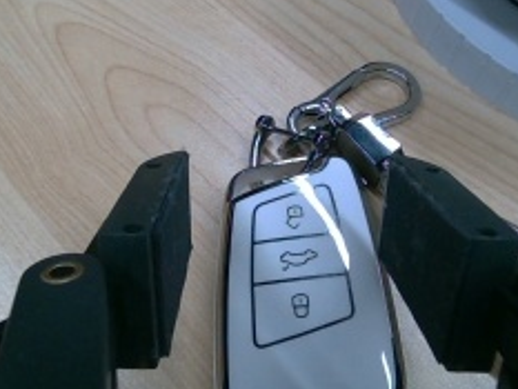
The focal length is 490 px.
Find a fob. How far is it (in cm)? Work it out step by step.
Position in the image: (310, 372)
Endpoints: (220, 303), (386, 288)
Size in the image = √((386 − 220)² + (303 − 288)²) = 167 px
True size ≈ 3.7 cm
Distance from the camera = focal length × true size / size in the image = 490 × 3.7 / 167 = 10.9 cm
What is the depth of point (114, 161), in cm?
14.4
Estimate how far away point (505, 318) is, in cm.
6.9
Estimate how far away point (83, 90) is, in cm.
15.7
